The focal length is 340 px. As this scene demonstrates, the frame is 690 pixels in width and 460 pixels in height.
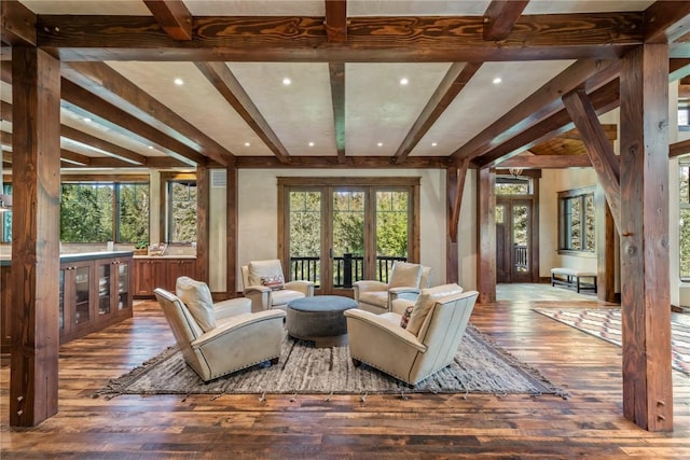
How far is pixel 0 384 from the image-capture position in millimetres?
2969

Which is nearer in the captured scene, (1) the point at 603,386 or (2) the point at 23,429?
(2) the point at 23,429

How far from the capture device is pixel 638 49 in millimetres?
2340

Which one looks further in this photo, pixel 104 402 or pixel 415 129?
pixel 415 129

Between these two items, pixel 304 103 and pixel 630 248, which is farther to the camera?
pixel 304 103

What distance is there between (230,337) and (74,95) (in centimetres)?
288

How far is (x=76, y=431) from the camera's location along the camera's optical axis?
230 cm

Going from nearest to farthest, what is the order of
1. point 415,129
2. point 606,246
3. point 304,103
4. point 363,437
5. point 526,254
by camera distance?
point 363,437 < point 304,103 < point 415,129 < point 606,246 < point 526,254

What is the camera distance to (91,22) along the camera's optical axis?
2.39 m

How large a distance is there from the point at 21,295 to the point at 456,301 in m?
3.21

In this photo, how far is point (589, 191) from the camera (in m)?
8.16

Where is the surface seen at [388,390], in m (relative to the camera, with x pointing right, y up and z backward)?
(0.37, -1.35, -2.86)

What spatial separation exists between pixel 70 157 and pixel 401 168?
634 centimetres

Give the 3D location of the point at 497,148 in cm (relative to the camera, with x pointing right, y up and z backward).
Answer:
(262, 141, -582)

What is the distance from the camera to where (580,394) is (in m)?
2.81

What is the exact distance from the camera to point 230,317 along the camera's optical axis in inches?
149

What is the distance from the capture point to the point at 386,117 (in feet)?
14.8

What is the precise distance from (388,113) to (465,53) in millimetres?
1949

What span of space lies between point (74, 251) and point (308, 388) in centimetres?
752

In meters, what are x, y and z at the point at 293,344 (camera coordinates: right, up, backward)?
(-0.61, -1.36, -4.05)

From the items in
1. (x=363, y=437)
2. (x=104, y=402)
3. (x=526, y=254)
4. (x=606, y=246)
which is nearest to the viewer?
(x=363, y=437)

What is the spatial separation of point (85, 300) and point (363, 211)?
473 centimetres

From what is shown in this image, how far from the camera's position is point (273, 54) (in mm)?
2447
